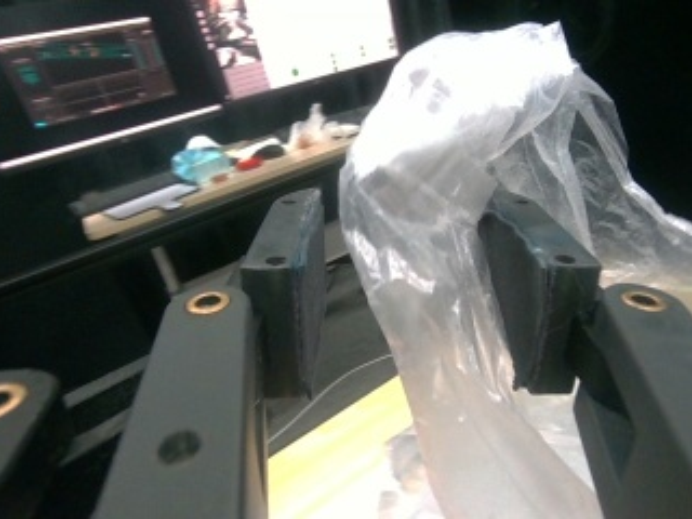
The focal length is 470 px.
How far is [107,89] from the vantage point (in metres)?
1.32

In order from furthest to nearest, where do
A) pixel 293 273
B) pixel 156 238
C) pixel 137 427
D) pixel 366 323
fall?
pixel 366 323, pixel 156 238, pixel 293 273, pixel 137 427

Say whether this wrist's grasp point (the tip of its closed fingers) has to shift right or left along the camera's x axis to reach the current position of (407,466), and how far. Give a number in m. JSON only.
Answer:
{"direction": "right", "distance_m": 0.040}

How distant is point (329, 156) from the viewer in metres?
1.20

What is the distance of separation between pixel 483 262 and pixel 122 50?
148.1 cm

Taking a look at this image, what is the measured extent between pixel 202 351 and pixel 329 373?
5.157 ft

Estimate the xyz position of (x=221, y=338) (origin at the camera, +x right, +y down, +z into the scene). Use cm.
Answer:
(-1.9, 1.2, 7.3)

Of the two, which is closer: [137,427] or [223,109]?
[137,427]

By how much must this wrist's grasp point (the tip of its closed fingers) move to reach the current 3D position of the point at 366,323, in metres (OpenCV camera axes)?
(0.070, 0.251, 1.709)

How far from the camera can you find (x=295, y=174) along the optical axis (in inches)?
44.47

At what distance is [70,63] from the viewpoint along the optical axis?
1.26 meters

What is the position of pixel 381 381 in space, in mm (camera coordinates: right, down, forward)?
(116, 391, 1500)

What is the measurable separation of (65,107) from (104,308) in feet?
2.03

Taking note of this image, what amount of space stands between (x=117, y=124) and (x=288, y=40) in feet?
1.86

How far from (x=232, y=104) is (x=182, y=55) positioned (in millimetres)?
191

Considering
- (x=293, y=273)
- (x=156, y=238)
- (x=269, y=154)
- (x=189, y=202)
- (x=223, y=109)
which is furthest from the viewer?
(x=223, y=109)

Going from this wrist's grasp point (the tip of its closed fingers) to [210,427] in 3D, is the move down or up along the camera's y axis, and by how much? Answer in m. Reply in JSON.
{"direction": "down", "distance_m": 0.025}

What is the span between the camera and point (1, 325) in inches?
59.39

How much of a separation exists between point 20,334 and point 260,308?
1.77 metres

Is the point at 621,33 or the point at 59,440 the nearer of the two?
the point at 59,440

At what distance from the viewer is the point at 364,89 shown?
167.8 cm

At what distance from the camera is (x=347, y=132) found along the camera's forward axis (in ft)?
4.37

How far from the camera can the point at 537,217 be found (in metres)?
0.09

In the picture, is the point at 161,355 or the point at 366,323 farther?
the point at 366,323

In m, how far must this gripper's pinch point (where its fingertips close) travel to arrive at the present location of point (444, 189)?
0.02

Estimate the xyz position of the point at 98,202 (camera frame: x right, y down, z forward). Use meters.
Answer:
(-0.627, -0.146, 1.233)

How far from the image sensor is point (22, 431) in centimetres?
6.0
